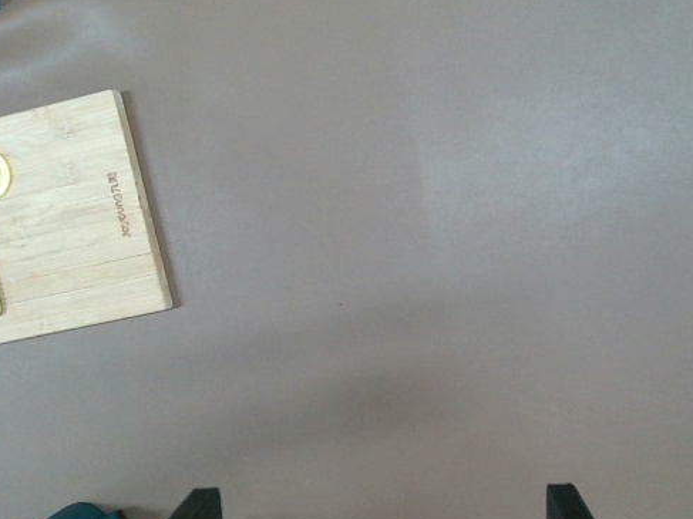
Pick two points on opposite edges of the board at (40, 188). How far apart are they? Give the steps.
Actual span ≈ 23.7 cm
Edge pixels: (24, 111), (69, 328)
Apparent span = sqrt((69 - 24)^2 + (328 - 111)^2) = 222 px
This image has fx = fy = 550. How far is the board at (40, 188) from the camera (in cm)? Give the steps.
Distance from the camera = focal length * actual span / apparent span = 550 * 23.7 / 222 = 58.7 cm
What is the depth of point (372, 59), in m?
0.55
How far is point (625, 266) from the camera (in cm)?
54.9
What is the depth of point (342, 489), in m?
0.61
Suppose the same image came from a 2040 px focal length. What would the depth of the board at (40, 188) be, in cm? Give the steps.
Distance from the camera = focal length * actual span / apparent span = 2040 * 23.7 / 222 = 217.8 cm
